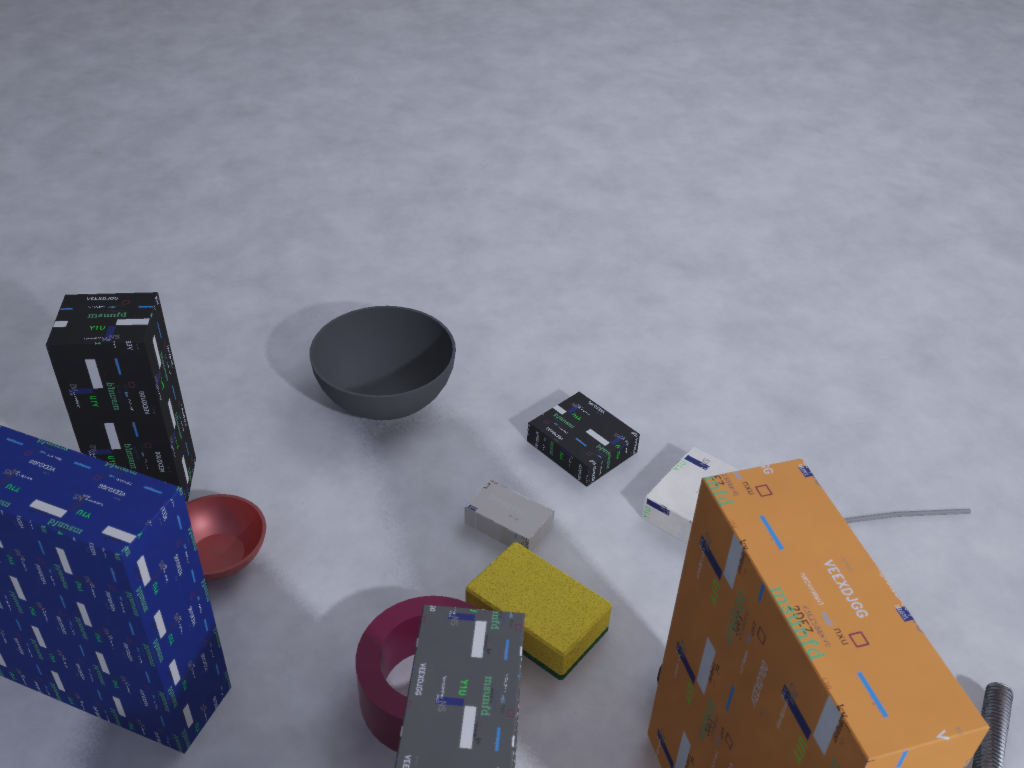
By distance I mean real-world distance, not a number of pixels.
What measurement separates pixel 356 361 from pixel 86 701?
0.431 meters

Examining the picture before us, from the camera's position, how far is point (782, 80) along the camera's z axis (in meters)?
1.668

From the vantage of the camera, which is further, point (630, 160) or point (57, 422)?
point (630, 160)

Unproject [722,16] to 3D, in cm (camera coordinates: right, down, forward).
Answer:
(37.0, -64.5, 185.9)

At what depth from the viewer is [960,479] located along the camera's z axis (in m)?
1.009

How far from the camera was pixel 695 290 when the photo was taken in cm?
123.0

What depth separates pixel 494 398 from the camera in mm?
1076

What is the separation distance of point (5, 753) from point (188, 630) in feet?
0.590

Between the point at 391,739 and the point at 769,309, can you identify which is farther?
the point at 769,309

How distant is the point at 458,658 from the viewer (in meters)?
0.577

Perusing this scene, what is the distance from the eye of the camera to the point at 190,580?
709 millimetres

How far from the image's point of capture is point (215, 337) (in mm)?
1136

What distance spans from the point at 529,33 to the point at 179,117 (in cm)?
60.6

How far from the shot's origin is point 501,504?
3.068ft

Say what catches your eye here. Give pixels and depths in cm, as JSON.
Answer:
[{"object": "sponge", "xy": [546, 605], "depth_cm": 83.8}]

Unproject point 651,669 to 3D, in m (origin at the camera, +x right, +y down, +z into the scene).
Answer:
(0.110, 0.226, 0.837)

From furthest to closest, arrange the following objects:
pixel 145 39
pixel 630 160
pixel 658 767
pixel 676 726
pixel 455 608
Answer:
pixel 145 39 > pixel 630 160 > pixel 658 767 > pixel 676 726 > pixel 455 608

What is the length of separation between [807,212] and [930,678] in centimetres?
94.6
